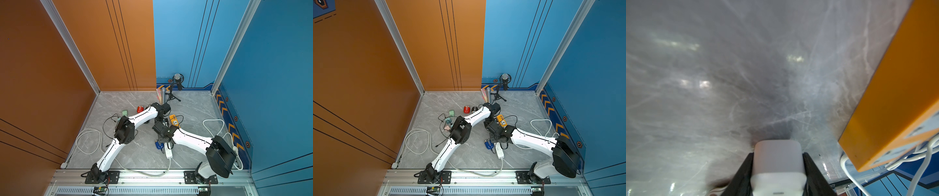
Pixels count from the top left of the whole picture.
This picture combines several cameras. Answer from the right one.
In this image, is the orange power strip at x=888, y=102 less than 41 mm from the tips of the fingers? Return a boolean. False
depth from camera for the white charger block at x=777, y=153 About 82 mm
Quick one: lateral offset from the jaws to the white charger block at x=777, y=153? Left 1 mm
